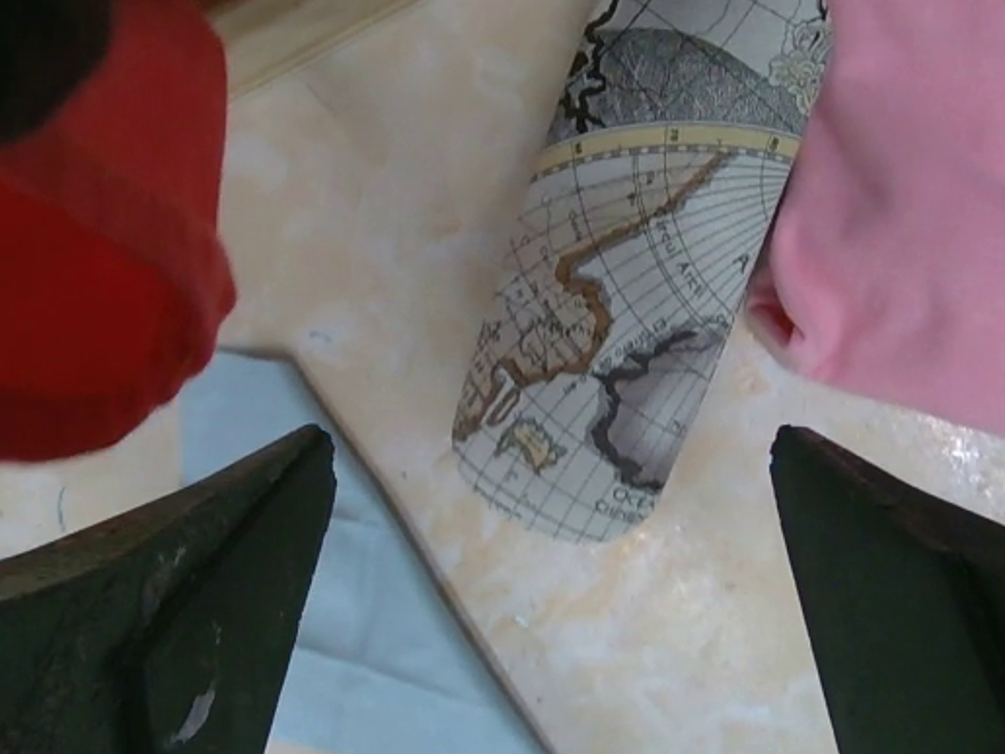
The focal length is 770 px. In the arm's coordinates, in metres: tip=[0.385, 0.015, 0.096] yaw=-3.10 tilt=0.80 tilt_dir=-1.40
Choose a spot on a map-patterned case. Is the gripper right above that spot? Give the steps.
Map-patterned case: pixel (690, 92)
Going straight down, the gripper lands at: (580, 405)
Gap right in the image ≈ 0.025 m
Gap up in the image ≈ 0.076 m
Image right, in the arm's axes = (cos(yaw), sin(yaw)) = (cos(-3.10), sin(-3.10)) = (-0.999, -0.042)
Image up, in the arm's axes = (-sin(yaw), cos(yaw)) = (0.042, -0.999)
Move = gap right × image right + gap up × image up = 0.025 × (-0.999, -0.042) + 0.076 × (0.042, -0.999) = (-0.022, -0.077) m
Goal = tip + move = (0.385, 0.015) + (-0.022, -0.077) = (0.363, -0.062) m
Distance to move = √((-0.022)² + (-0.077)²) = 0.080 m
Lined up (within 0.02 m)? 0.080 ≥ 0.02, so no
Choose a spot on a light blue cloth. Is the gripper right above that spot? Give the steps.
Light blue cloth: pixel (388, 686)
Going straight down, the gripper lands at: (580, 405)
Gap right in the image ≈ -0.065 m
Gap up in the image ≈ -0.100 m
Image right, in the arm's axes = (cos(yaw), sin(yaw)) = (cos(-3.10), sin(-3.10)) = (-0.999, -0.042)
Image up, in the arm's axes = (-sin(yaw), cos(yaw)) = (0.042, -0.999)
Move = gap right × image right + gap up × image up = -0.065 × (-0.999, -0.042) + (-0.100) × (0.042, -0.999) = (0.061, 0.103) m
Goal = tip + move = (0.385, 0.015) + (0.061, 0.103) = (0.446, 0.118) m
Distance to move = √(0.061² + 0.103²) = 0.120 m
Lined up (within 0.02 m)? 0.120 ≥ 0.02, so no
